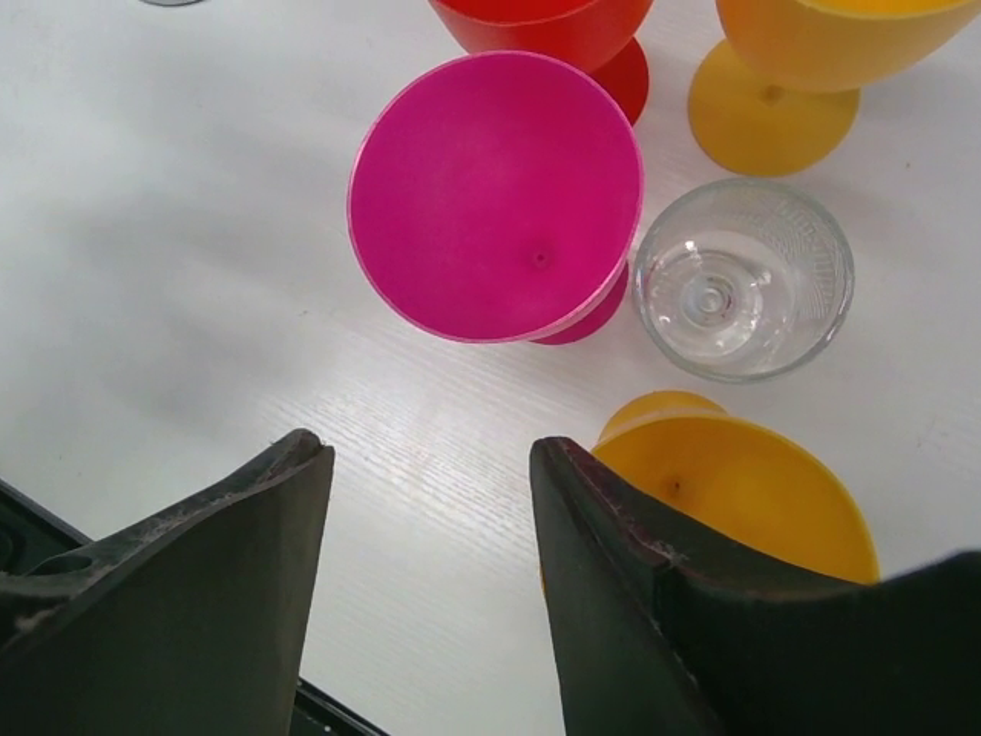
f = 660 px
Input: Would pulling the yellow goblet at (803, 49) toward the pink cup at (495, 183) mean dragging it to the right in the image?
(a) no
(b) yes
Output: a
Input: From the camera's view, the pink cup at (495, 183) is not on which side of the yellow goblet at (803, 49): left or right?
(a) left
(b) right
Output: b
